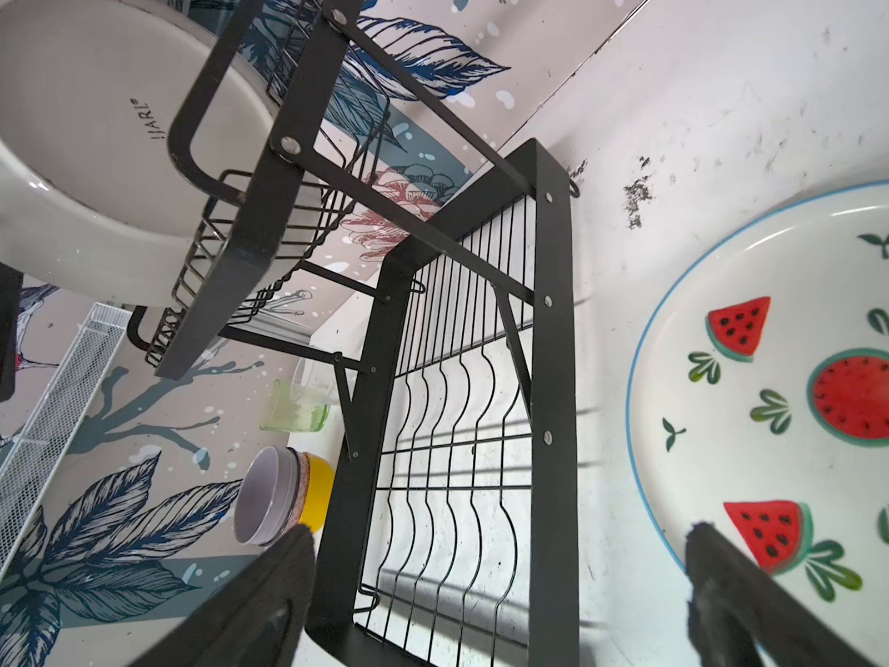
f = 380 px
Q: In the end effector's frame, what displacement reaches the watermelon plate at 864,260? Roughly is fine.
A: 181mm to the right, 33mm up, 114mm forward
